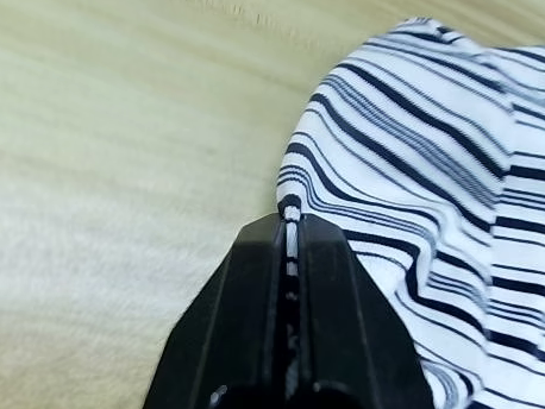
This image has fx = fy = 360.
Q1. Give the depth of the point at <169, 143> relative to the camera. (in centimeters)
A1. 11.2

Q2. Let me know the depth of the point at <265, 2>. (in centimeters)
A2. 14.6

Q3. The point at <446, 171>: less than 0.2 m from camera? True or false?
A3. True.

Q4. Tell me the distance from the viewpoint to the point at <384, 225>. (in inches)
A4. 4.4

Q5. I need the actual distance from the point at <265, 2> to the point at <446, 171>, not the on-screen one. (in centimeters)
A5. 9.7

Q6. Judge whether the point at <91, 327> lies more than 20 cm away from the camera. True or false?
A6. False.

